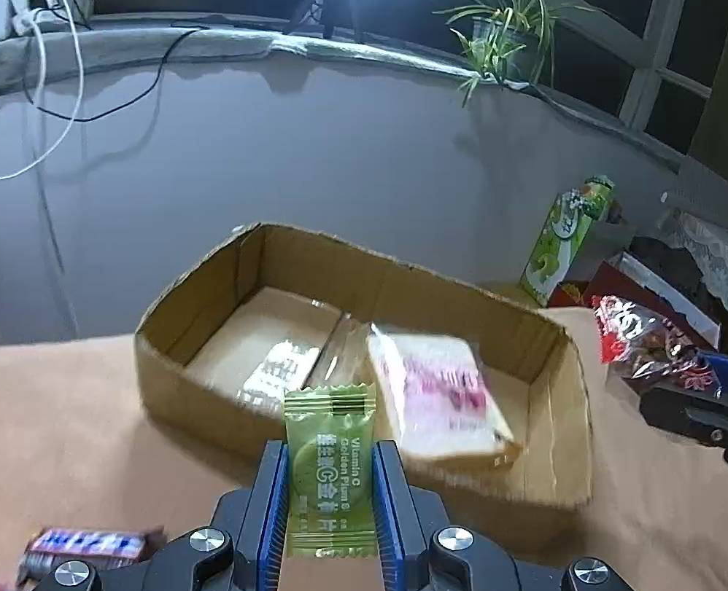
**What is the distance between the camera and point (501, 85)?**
The camera is separated from point (501, 85) by 28.0 in.

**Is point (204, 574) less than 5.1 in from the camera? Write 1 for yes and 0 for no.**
1

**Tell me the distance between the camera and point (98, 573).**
The distance between the camera and point (98, 573) comes out to 2.2 in.

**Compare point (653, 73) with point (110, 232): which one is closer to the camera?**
In the comparison between point (653, 73) and point (110, 232), the closer to the camera is point (110, 232).

